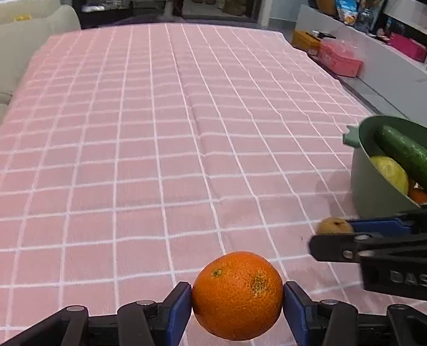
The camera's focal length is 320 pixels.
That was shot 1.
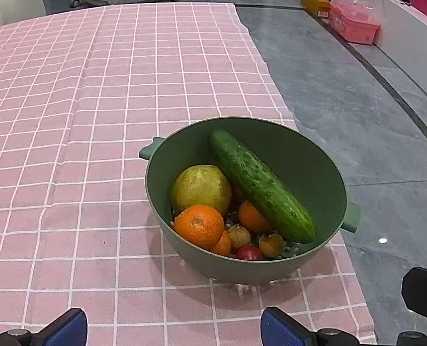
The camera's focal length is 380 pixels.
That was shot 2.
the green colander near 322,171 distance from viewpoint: 40.2cm
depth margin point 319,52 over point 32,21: 87.7cm
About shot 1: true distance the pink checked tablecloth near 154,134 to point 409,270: 34.3cm
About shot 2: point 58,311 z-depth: 32.7cm
